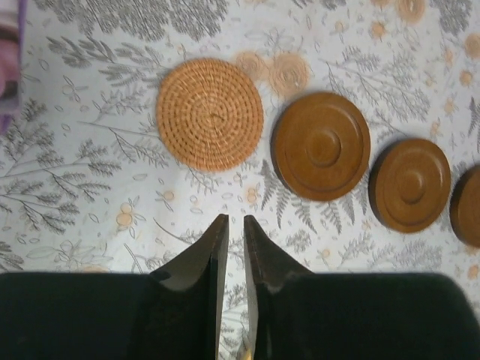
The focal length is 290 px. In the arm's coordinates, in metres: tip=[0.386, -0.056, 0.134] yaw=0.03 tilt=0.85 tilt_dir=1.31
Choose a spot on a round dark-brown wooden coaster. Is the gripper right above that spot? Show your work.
Round dark-brown wooden coaster: at (409, 187)
Going straight down, the gripper lands at: (194, 195)
Offset right in the picture ≈ 0.242 m
Offset up in the picture ≈ 0.002 m
Picture right, in the arm's axes = (cos(yaw), sin(yaw)) = (cos(0.03), sin(0.03)) = (1.000, 0.030)
Picture up, in the arm's axes = (-sin(yaw), cos(yaw)) = (-0.030, 1.000)
Move = offset right × picture right + offset up × picture up = 0.242 × (1.000, 0.030) + 0.002 × (-0.030, 1.000) = (0.242, 0.009) m
Target = tip + move = (0.386, -0.056) + (0.242, 0.009) = (0.628, -0.047) m
Distance to move = √(0.242² + 0.009²) = 0.242 m
Lined up (within 0.02 m)? 0.242 ≥ 0.02, so no
